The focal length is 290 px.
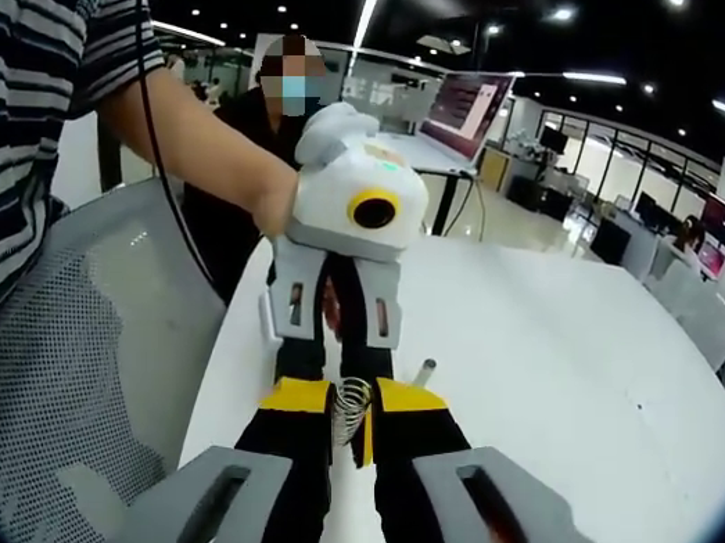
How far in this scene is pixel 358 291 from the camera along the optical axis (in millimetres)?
183

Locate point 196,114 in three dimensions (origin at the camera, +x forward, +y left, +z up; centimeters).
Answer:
(19.6, 14.1, 13.4)

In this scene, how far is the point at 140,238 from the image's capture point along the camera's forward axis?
21.0cm

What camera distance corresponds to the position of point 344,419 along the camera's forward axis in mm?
121

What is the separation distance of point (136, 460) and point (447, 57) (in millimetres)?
6078

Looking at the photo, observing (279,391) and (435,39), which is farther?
(435,39)

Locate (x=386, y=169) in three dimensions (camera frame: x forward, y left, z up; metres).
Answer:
(0.143, -0.012, 0.051)

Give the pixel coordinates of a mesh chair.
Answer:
(70, 358)

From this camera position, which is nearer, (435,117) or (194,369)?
(194,369)

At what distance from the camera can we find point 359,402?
0.390 ft

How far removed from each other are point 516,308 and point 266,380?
15.82 inches

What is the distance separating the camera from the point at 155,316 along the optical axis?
8.77 inches

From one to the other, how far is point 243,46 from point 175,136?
5.924m

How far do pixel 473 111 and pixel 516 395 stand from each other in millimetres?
611

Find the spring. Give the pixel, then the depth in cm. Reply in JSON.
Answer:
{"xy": [352, 412], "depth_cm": 11.9}

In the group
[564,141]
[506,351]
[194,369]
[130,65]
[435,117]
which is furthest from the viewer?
[564,141]

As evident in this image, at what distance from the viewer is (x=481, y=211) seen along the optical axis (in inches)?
140.95

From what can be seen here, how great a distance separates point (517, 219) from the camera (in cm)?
370.8

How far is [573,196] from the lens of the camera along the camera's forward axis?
4.045m
